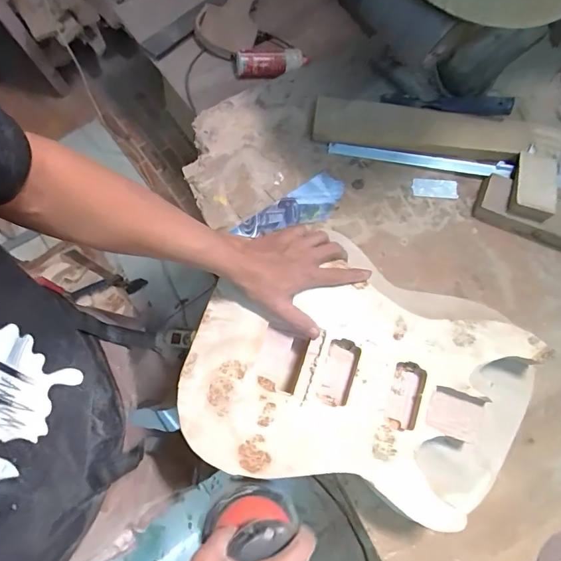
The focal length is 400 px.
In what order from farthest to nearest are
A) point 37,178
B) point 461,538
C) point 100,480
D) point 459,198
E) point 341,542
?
point 341,542
point 459,198
point 461,538
point 100,480
point 37,178

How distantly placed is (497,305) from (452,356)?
0.176 meters

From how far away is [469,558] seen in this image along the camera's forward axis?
0.534 meters

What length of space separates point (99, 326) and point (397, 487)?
42.0 centimetres

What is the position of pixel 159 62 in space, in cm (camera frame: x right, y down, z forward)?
(-33.2, -59.8, 108.9)

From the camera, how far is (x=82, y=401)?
0.357m

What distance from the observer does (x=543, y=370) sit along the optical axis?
1.949ft

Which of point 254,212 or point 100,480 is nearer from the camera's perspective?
point 100,480

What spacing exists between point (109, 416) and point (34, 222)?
0.221m

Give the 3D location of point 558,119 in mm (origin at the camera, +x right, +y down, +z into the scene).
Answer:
(466, -271, 669)

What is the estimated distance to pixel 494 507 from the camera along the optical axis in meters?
0.549

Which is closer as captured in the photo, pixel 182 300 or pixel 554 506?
pixel 554 506

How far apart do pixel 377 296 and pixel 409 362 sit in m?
0.094

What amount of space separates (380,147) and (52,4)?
3.541 feet

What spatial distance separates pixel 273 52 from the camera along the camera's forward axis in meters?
1.068

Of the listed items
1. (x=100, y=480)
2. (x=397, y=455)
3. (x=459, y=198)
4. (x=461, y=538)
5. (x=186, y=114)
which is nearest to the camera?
(x=100, y=480)

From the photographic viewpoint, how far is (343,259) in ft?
1.775

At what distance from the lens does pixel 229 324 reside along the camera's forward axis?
1.689ft

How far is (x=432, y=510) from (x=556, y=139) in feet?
1.985

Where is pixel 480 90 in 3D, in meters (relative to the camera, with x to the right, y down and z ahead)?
(0.341, -0.323, 0.678)

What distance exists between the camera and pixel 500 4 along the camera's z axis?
385 mm

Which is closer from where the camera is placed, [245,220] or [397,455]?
[397,455]

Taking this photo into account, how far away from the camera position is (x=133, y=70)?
1429 mm
